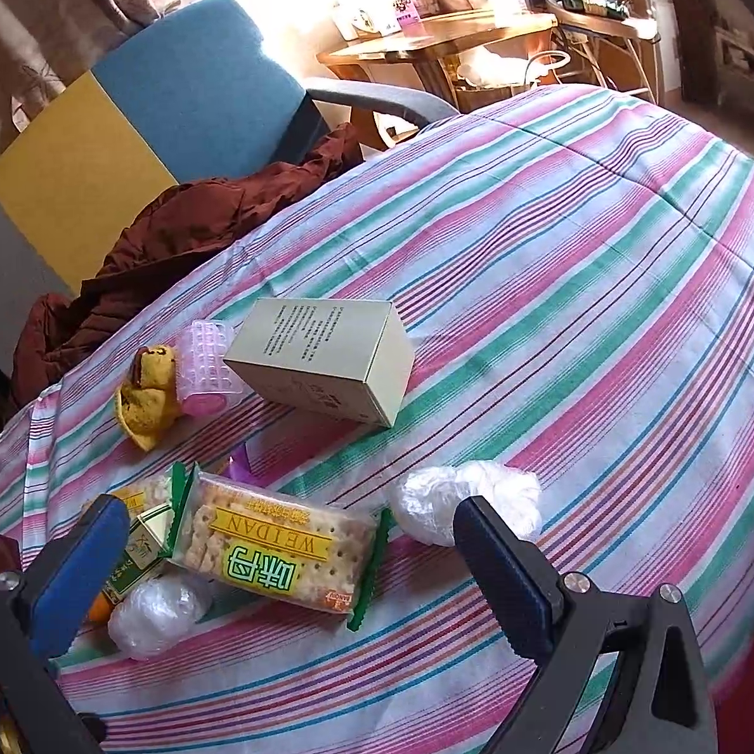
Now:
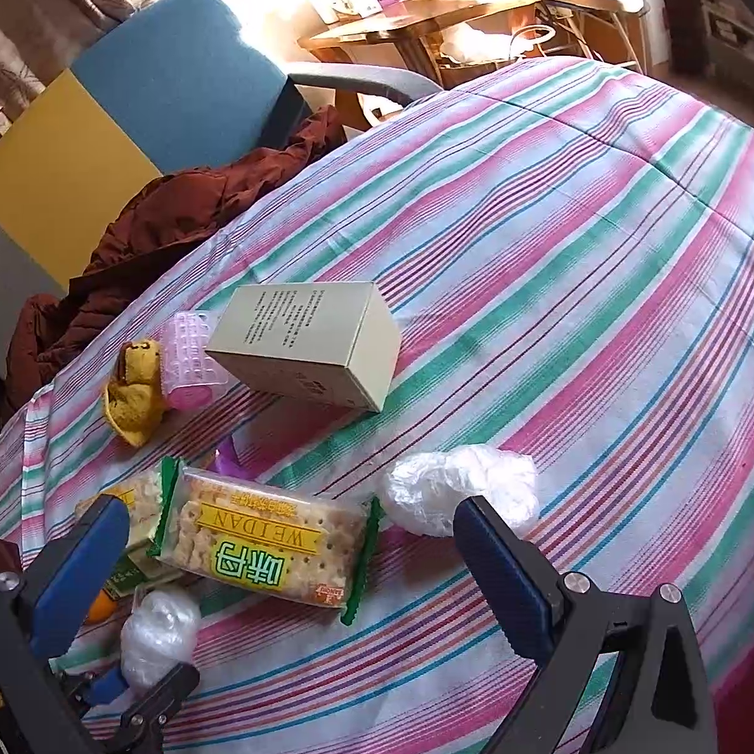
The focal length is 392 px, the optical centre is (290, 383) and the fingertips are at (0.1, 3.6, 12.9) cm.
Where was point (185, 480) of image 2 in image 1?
[200, 485]
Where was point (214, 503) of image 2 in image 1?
[228, 508]
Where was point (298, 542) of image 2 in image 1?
[309, 549]
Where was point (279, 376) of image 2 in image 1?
[295, 388]
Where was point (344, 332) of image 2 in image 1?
[362, 349]
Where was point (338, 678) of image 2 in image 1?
[341, 683]
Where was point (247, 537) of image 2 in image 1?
[259, 542]
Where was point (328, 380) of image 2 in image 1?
[344, 394]
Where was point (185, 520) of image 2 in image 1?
[199, 523]
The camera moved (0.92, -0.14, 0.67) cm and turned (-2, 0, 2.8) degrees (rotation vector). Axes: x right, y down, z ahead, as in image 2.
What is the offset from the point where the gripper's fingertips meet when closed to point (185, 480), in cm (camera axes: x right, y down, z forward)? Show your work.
Same point in image 1: (200, 485)
Lens distortion: too large to triangulate
Estimated depth ~ 18.8 cm
Right of the camera ~ -5.3 cm
Down from the camera ~ 4.9 cm
From the fingertips = (right, down, depth) - fingertips = (-5.3, 4.9, 18.8) - (0.1, 3.6, 12.9) = (-5.4, 1.3, 5.9) cm
If I closed now, would that point be between the fingertips? no
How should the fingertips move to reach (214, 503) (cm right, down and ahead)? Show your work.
Same point in image 1: (228, 508)
Lens distortion: too large to triangulate
Estimated depth ~ 18.2 cm
Right of the camera ~ -3.7 cm
Down from the camera ~ 5.8 cm
From the fingertips = (right, down, depth) - fingertips = (-3.7, 5.8, 18.2) - (0.1, 3.6, 12.9) = (-3.8, 2.2, 5.3) cm
If I closed now, would that point be between the fingertips? no
